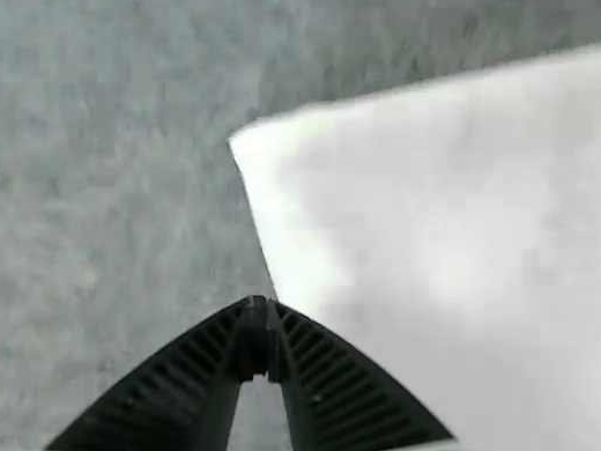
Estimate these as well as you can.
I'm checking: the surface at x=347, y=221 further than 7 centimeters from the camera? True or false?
True

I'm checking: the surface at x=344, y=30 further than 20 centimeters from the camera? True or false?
False

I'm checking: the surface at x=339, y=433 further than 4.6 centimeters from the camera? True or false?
True

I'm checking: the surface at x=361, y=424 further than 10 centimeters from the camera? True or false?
False

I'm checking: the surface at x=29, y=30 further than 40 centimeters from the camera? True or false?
False

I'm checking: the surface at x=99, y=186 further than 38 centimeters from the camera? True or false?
False

